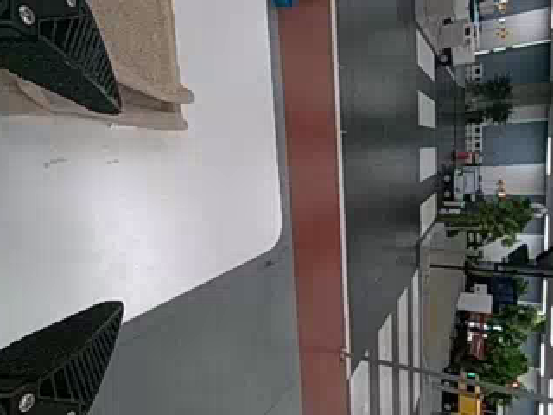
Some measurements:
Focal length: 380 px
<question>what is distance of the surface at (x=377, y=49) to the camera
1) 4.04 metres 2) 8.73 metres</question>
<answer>1)</answer>
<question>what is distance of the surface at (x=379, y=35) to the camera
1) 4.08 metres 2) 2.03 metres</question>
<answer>1)</answer>
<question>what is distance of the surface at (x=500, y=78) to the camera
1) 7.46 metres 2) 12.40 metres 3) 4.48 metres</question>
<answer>2)</answer>
